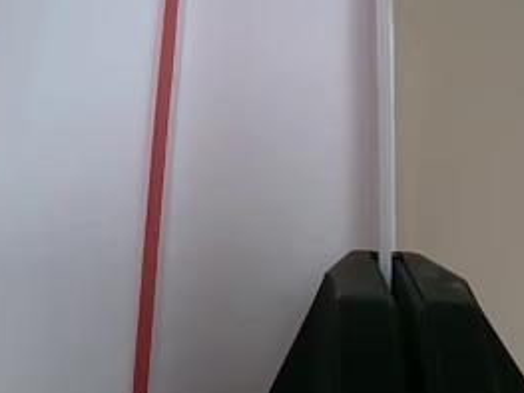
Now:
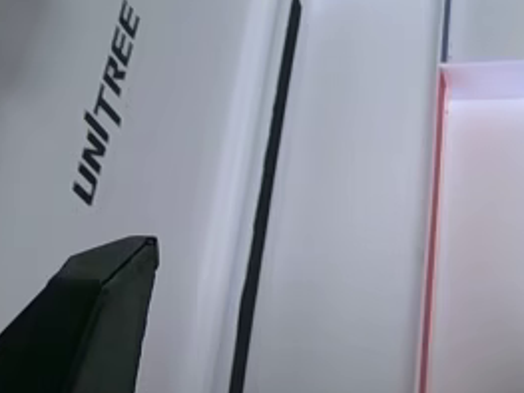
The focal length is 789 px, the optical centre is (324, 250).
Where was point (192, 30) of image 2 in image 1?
out of view
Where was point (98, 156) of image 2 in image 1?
out of view
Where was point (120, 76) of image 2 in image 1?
out of view
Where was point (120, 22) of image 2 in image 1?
out of view
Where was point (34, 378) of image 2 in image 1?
on the gripper
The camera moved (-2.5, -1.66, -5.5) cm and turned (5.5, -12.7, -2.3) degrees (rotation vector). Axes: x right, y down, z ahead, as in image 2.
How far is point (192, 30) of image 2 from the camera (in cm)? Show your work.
Same point in image 1: out of view, so can't triangulate
Depth by eye ~ 21.6 cm
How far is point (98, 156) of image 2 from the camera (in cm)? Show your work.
Same point in image 1: out of view, so can't triangulate
Depth by eye ~ 18.2 cm
